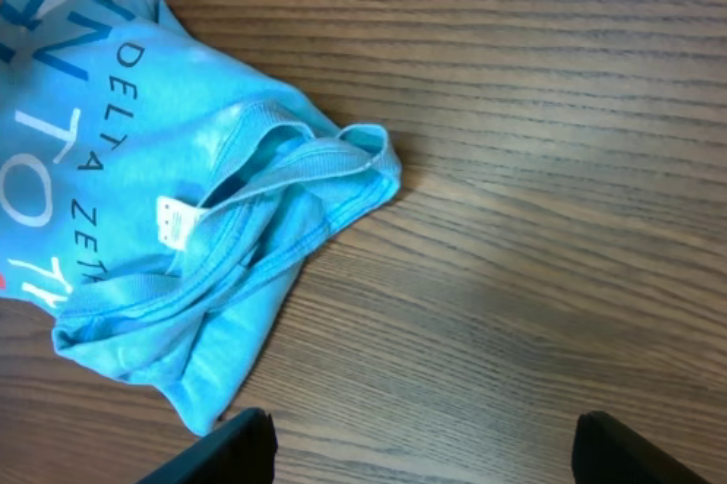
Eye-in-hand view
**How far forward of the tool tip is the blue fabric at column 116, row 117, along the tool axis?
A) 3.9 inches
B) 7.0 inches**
B

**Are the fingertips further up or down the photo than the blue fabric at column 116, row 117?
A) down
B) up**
A

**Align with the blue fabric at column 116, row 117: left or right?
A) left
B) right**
A

